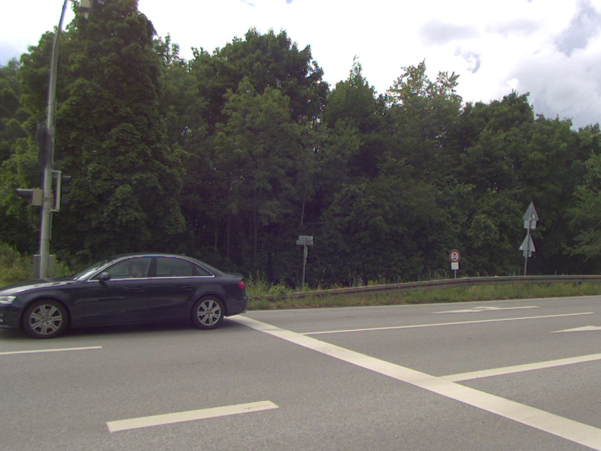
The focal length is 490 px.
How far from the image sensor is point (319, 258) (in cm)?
2823

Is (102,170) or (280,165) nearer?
(102,170)

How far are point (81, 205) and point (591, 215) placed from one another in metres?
29.7

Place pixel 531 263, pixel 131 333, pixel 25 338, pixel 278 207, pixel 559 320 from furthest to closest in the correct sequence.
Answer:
pixel 531 263 > pixel 278 207 > pixel 559 320 > pixel 131 333 > pixel 25 338

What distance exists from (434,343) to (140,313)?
16.9 ft

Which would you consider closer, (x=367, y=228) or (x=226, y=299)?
(x=226, y=299)

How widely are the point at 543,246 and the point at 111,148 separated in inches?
1152

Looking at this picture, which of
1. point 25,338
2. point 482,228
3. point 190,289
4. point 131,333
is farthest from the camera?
point 482,228

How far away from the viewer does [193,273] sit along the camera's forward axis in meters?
10.3

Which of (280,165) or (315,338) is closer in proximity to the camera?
(315,338)

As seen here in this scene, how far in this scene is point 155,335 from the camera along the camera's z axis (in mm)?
8029

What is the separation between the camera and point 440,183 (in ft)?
111

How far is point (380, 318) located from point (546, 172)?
33460 millimetres

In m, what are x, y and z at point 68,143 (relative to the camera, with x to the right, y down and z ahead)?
(-8.60, -2.89, 18.39)

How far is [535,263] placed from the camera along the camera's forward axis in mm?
36835

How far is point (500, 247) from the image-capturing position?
3318 cm

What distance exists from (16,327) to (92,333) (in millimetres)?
1417

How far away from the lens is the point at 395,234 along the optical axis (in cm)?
3042

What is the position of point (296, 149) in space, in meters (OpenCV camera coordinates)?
(-0.27, -4.15, 28.51)

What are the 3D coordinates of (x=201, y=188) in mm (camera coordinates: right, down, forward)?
(-5975, -2156, 29799)

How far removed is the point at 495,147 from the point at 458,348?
28319mm

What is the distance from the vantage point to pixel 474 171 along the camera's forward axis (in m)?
33.3

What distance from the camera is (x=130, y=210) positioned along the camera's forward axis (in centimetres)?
1774
